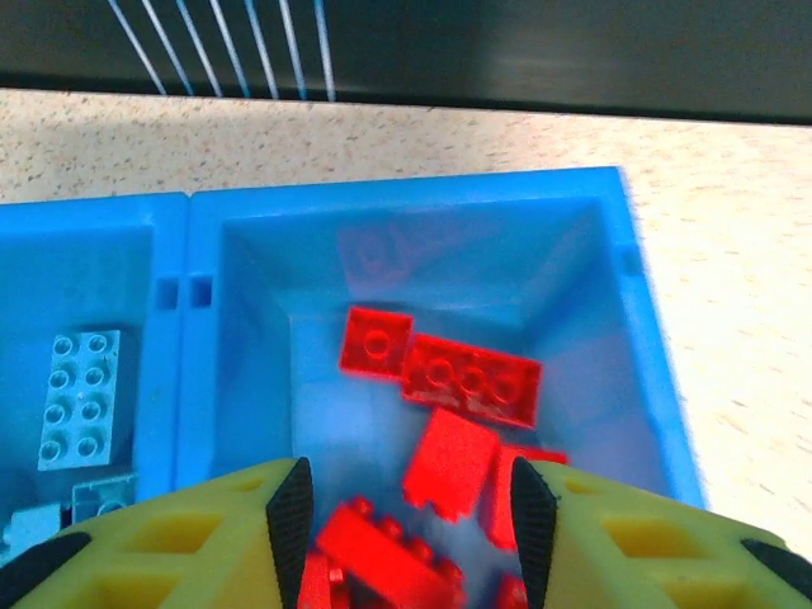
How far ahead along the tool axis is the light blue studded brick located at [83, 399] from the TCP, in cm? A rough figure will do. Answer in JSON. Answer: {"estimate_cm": 12}
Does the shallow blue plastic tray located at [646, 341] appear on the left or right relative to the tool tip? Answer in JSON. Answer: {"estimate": "right"}
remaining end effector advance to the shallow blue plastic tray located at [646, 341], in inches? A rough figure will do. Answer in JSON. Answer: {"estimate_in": 3}
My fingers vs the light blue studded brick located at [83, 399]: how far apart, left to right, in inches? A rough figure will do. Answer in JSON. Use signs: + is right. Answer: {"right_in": -6}
